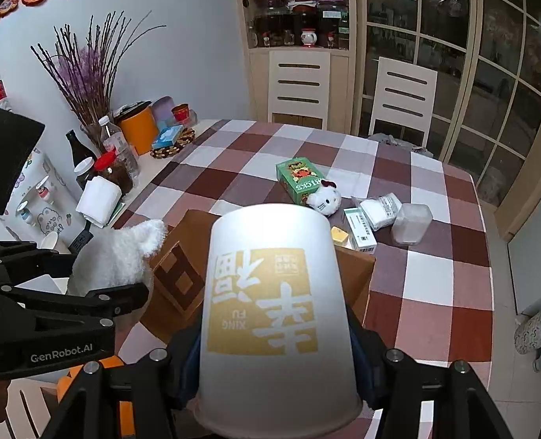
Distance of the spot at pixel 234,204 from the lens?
52.0 centimetres.
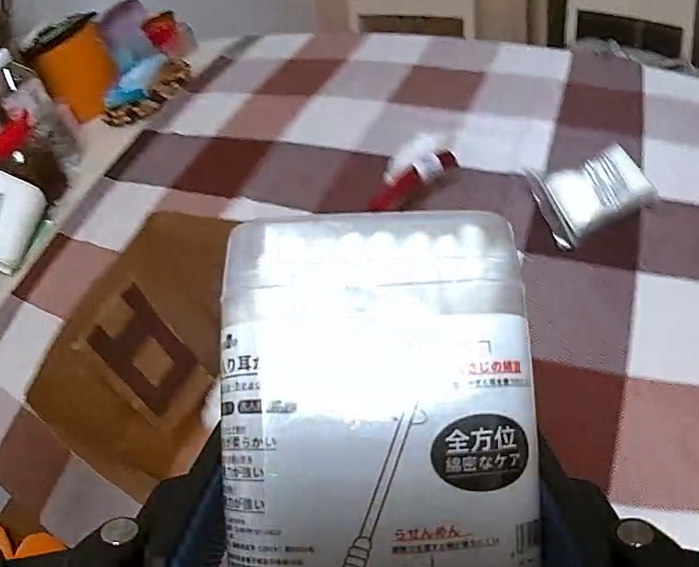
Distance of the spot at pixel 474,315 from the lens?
10.3 centimetres.
